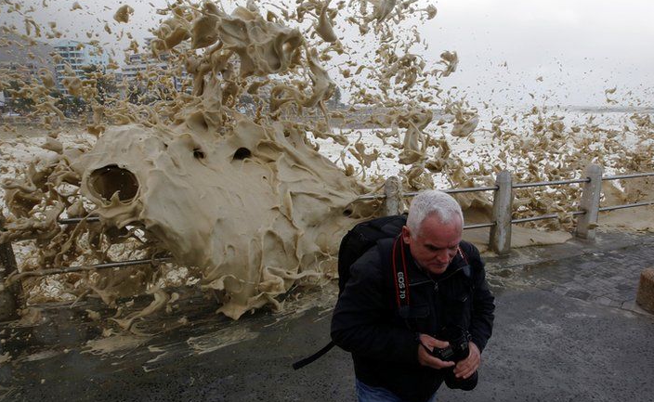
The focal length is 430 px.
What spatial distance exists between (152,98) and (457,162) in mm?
4908

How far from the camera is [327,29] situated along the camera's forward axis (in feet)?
17.5

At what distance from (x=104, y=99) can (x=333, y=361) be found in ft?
15.2

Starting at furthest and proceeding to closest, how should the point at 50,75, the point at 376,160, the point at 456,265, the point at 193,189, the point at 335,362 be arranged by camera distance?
1. the point at 376,160
2. the point at 50,75
3. the point at 193,189
4. the point at 335,362
5. the point at 456,265

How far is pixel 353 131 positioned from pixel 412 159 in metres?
1.03

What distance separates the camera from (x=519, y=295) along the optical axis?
17.2 ft

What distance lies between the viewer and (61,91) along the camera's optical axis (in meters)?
5.54

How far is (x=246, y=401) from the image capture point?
10.9 feet

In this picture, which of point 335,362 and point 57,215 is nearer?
point 335,362

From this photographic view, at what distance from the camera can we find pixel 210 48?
5.10 meters

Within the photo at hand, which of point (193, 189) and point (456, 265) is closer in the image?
point (456, 265)

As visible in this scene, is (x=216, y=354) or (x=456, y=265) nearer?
(x=456, y=265)

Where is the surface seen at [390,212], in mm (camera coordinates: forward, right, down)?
(5816, 865, 150)

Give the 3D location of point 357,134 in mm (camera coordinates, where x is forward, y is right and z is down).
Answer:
(6520, 461, -1016)

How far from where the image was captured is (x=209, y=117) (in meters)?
5.14

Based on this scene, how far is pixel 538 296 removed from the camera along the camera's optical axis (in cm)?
521

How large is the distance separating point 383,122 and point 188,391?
15.4 ft

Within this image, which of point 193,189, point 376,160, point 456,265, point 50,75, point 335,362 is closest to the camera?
point 456,265

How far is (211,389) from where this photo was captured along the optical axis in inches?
137

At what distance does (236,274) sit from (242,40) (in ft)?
8.45

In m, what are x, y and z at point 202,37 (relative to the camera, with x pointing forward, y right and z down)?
(4.82, -1.38, -1.82)

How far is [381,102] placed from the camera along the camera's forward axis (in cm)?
696

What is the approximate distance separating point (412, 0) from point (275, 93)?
2.68 metres
